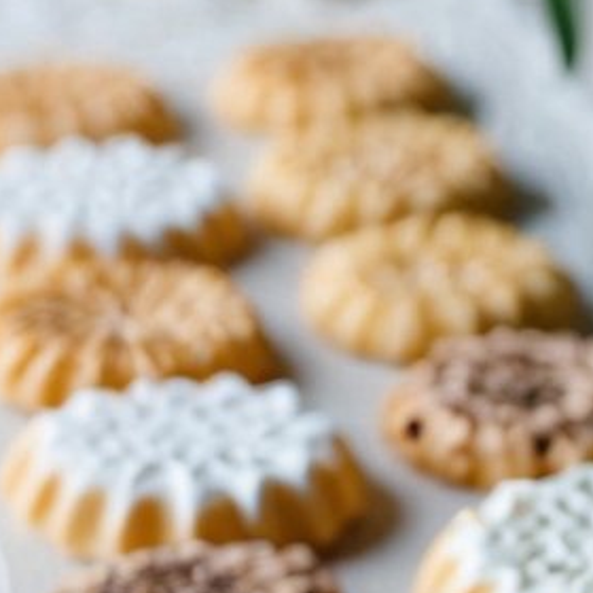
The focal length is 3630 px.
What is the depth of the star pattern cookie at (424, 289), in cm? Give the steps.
Edge pixels: (307, 322), (562, 266)
Real span ~ 5.5 cm
Span in the image = sqrt((562 - 307)**2 + (322 - 266)**2) = 261 px
Distance = focal length * real span / span in the image = 3630 * 5.5 / 261 = 76.5 cm
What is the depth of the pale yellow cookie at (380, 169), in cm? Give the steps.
Edge pixels: (246, 199), (499, 158)
Real span ~ 5.8 cm
Span in the image = sqrt((499 - 246)**2 + (199 - 158)**2) = 256 px
Distance = focal length * real span / span in the image = 3630 * 5.8 / 256 = 82.2 cm
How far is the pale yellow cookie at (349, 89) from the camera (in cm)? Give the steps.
Edge pixels: (211, 108), (445, 77)
Real span ~ 5.6 cm
Span in the image = sqrt((445 - 211)**2 + (108 - 77)**2) = 236 px
Distance = focal length * real span / span in the image = 3630 * 5.6 / 236 = 86.1 cm
